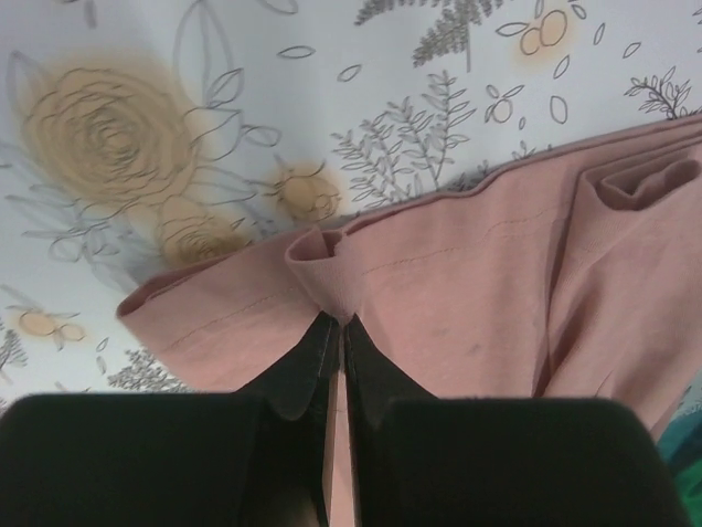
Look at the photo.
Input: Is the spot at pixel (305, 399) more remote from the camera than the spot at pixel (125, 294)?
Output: No
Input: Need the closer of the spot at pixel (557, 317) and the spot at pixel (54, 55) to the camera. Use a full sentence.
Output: Between the spot at pixel (54, 55) and the spot at pixel (557, 317), the nearer to the camera turns out to be the spot at pixel (54, 55).
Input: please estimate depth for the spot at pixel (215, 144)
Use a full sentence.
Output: The spot at pixel (215, 144) is at a depth of 12.2 centimetres.
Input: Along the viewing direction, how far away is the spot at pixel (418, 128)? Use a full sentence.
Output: From the viewpoint of this photo, the spot at pixel (418, 128) is 13.1 centimetres away.
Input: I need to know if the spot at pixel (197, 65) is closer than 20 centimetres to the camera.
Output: Yes
